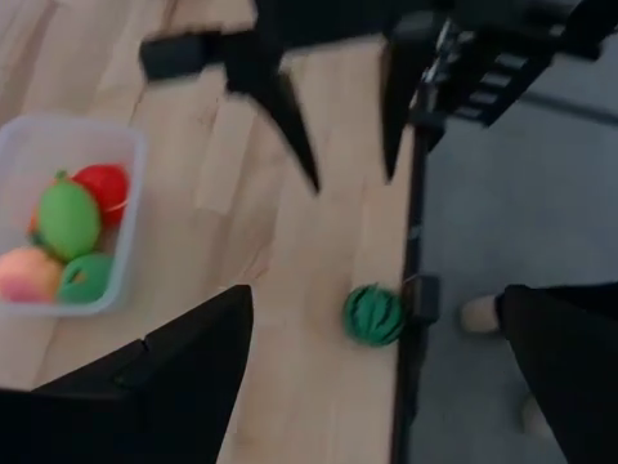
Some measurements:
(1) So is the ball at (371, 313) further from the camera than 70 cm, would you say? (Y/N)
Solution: N
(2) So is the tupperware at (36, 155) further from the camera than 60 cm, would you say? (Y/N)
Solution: N
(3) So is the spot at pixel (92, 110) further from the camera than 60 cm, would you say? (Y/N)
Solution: N
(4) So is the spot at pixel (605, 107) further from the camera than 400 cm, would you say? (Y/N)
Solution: N
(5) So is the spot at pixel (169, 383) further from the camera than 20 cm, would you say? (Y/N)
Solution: N
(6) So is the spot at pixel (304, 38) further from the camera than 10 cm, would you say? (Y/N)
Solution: Y
